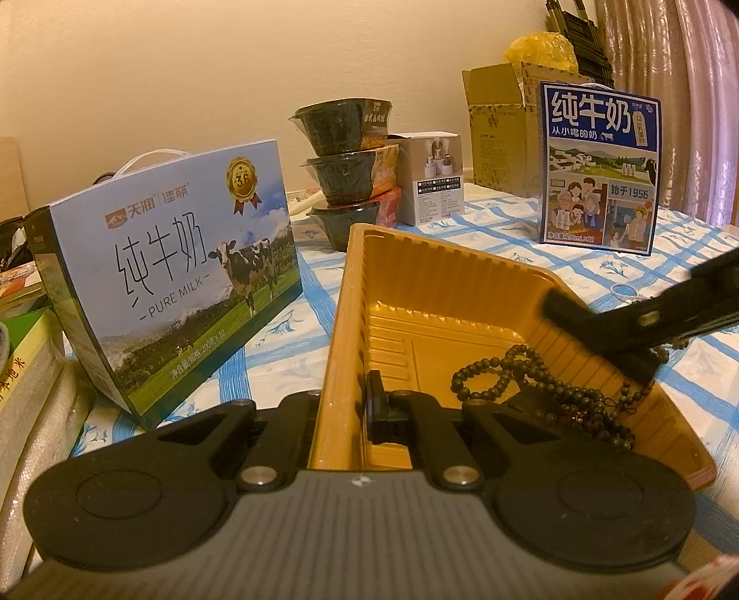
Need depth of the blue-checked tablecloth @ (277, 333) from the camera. Somewhere near 14.7 in.
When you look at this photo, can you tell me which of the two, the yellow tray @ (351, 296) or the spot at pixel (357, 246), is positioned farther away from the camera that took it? The more distant is the spot at pixel (357, 246).
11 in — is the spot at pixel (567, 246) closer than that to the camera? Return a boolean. False
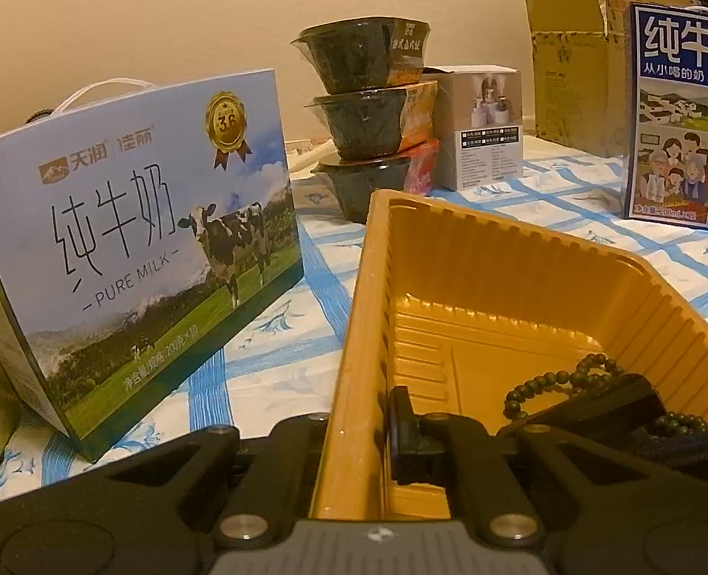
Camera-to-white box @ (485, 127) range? The camera is 25.2 in from the white box @ (485, 127).
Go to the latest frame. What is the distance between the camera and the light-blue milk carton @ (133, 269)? 10.6 in.
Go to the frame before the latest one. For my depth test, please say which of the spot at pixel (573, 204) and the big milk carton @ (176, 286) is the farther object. That would be the spot at pixel (573, 204).
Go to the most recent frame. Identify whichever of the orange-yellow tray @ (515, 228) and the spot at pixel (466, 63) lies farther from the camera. The spot at pixel (466, 63) is farther.
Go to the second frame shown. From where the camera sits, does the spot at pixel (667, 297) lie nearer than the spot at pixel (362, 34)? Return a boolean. True
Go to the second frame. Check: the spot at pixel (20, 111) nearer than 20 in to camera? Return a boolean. False
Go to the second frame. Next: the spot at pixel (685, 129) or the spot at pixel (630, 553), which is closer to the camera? It looks like the spot at pixel (630, 553) is nearer.
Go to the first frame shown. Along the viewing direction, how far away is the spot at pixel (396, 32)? Close to 40.5 in.
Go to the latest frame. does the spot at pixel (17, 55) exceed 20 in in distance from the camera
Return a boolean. True
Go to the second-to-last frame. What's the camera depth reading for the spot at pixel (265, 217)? 14.5 in, roughly.
